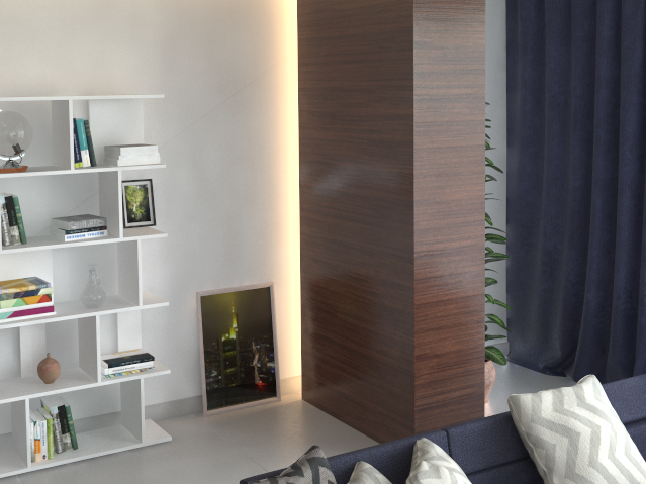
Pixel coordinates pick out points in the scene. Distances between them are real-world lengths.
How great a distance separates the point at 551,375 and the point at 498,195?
1187 millimetres

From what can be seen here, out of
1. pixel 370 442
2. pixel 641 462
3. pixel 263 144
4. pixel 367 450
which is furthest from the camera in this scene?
pixel 263 144

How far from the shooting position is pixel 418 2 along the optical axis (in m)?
4.18

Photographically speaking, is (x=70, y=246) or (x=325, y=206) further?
(x=325, y=206)

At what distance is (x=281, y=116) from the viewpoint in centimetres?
520

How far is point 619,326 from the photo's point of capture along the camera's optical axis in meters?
5.43

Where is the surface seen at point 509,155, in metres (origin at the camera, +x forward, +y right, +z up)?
(6.03, 1.23, 0.58)

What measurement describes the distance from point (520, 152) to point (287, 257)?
173cm

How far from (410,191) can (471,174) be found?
37 centimetres

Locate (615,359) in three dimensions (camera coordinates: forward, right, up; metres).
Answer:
(5.47, 1.70, -0.67)

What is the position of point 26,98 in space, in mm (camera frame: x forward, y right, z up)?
(4068, -1393, 670)

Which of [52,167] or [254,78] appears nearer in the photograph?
[52,167]

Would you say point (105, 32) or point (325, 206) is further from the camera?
point (325, 206)

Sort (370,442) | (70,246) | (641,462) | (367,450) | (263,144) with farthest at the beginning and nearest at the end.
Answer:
(263,144) → (370,442) → (70,246) → (641,462) → (367,450)

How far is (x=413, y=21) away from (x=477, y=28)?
1.31 feet

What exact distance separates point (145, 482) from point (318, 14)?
2574mm

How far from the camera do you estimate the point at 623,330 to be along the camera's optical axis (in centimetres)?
543

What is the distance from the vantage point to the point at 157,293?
4928 mm

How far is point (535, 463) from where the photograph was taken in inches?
133

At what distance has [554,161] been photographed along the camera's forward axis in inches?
224

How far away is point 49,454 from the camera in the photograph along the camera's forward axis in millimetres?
4448

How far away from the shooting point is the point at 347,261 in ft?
15.9

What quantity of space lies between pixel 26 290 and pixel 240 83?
1.67m
